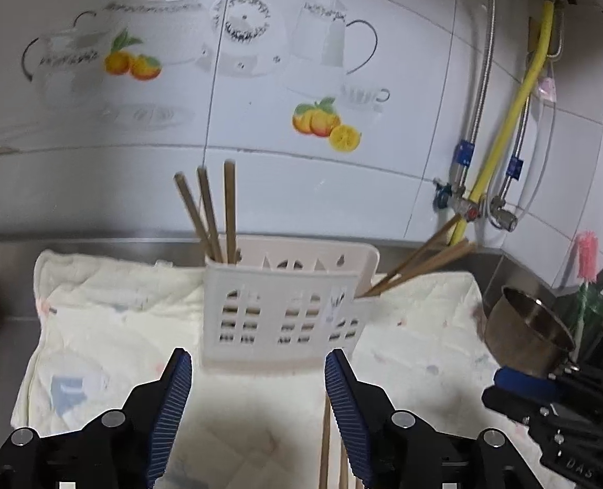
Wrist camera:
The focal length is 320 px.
Q1. distance from the surface at x=406, y=61 to the surface at x=113, y=418? Tell me briefly.
A1. Just about 49 cm.

Q2. distance from the surface at x=465, y=49 to the surface at x=325, y=308? Tell me briefly.
A2. Just about 46 cm.

Q3. distance from the surface at x=310, y=237 to the surface at x=400, y=127? Tell me briefly.
A3. Just about 21 cm.

Q4. What is the range offset of the surface at x=304, y=371 behind the surface at x=113, y=418? Tell me briefly.
A4. My estimate is 30 cm.

Q5. What distance is the surface at x=310, y=237 from the camera at? Tell me briefly.
A5. Around 46 cm.

Q6. From the camera, how far is the surface at x=325, y=308? Tell me briefly.
A6. The camera is 33 cm from the surface at x=325, y=308.

Q7. Tell me the distance between the camera and the surface at x=465, y=49. Tell me briefly.
A7. Estimated at 40 cm.

Q8. Less than 100 cm between the lens and the surface at x=400, y=127?
A8. yes

